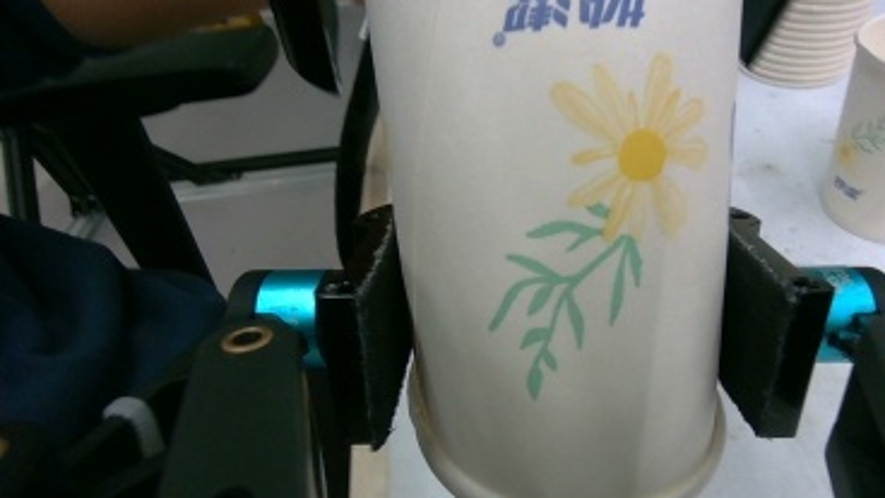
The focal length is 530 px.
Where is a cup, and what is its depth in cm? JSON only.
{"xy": [556, 83], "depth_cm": 6.7}
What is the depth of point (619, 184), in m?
0.071
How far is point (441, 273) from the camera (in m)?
0.080
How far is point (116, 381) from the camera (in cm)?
25.1
